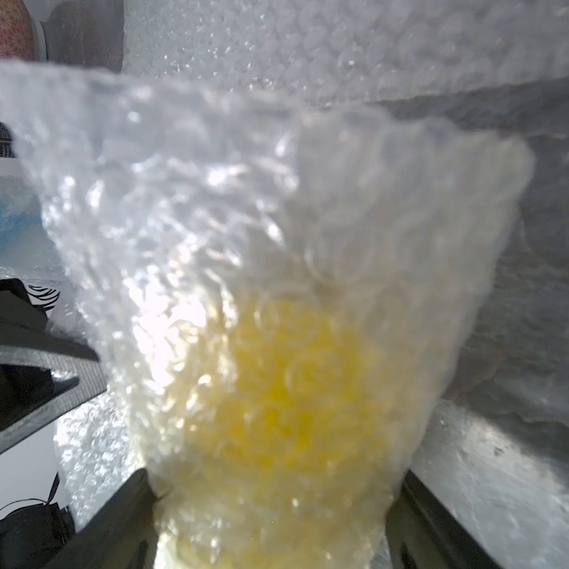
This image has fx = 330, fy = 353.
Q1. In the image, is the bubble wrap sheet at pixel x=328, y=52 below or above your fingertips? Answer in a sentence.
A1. The bubble wrap sheet at pixel x=328, y=52 appears above the fingertips in the image.

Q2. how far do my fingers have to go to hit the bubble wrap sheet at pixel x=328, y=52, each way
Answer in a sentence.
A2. The arm brings its fingertips to the bubble wrap sheet at pixel x=328, y=52 by translating the gripper 0.8in to the right, 4.2in up and 3.2in forward.

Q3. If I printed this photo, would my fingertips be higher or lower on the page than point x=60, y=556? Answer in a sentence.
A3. The fingertips are higher in the photo.

